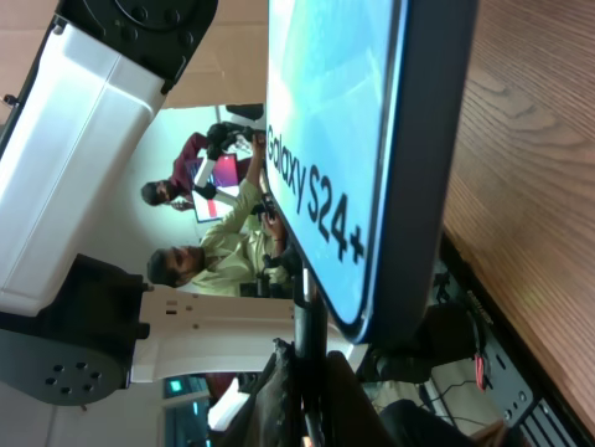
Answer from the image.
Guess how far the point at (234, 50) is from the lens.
Close to 29.0 in.
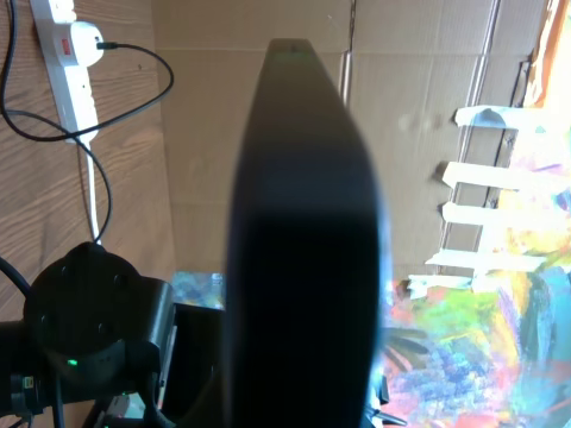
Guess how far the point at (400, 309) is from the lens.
Close to 46.6 in.
